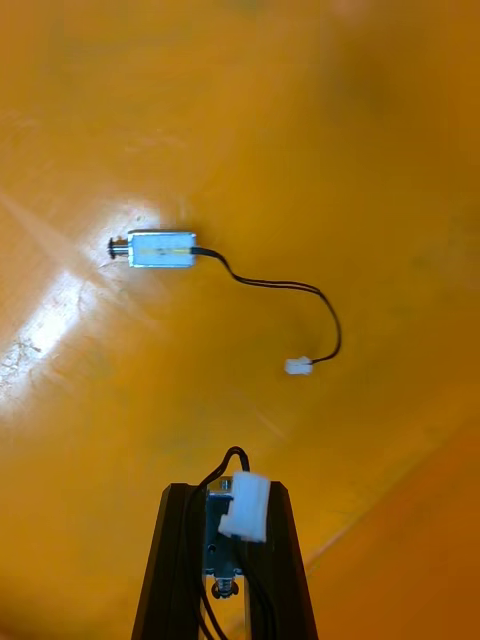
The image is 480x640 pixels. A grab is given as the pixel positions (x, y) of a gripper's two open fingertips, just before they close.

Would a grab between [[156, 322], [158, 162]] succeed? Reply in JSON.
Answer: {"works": true}

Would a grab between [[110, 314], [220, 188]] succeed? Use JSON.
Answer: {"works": true}

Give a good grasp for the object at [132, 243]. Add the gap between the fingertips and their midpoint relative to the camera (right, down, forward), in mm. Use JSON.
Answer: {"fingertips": [[161, 197], [166, 293]], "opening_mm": 32, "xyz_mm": [-22, -21, 132]}

